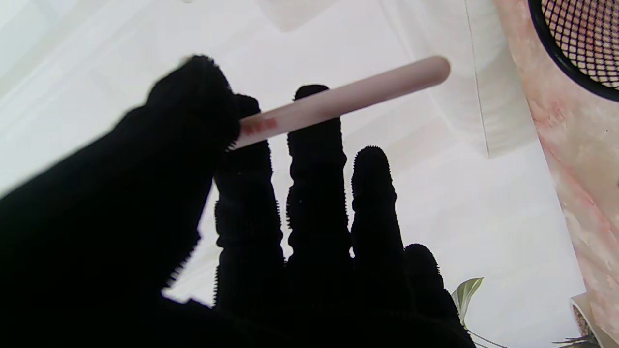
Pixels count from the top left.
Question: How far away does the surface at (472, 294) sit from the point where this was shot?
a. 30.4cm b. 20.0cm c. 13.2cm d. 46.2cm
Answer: d

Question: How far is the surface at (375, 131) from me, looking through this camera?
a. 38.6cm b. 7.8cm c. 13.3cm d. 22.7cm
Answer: a

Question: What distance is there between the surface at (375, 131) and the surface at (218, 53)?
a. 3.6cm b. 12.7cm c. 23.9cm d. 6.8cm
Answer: c

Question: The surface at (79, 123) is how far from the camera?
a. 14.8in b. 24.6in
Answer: a

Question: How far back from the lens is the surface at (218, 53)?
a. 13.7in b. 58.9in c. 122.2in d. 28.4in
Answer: a

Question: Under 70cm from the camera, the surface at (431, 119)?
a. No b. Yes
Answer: b

